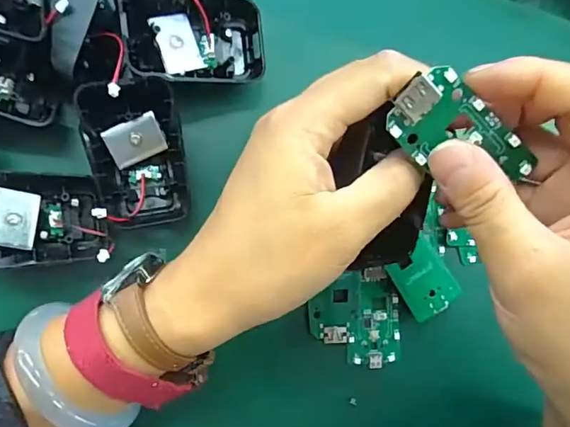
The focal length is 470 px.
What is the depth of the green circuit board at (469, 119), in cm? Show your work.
Edge pixels: (417, 72), (523, 182)
Real span ~ 5.7 cm
Span in pixels = sqrt((523 - 417)**2 + (182 - 72)**2) = 153 px
Distance = focal length * real span / span in pixels = 470 * 5.7 / 153 = 17.5 cm
